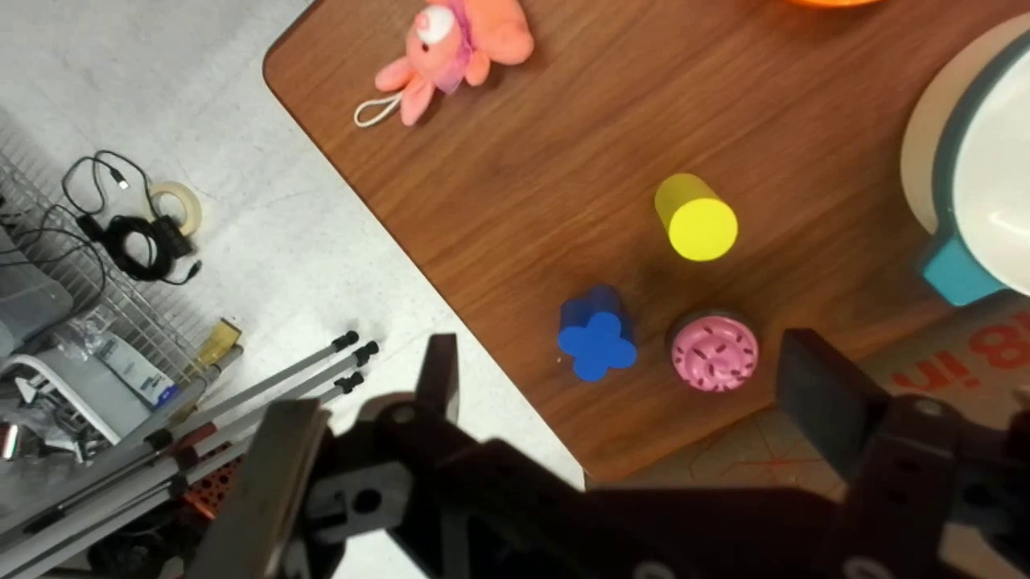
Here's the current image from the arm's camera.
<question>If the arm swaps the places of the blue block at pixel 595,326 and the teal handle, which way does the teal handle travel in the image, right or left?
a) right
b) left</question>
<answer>b</answer>
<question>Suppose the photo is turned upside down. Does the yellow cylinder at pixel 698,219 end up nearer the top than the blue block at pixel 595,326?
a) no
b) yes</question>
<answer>a</answer>
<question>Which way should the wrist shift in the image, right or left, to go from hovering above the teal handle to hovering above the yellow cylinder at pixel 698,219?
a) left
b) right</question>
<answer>a</answer>
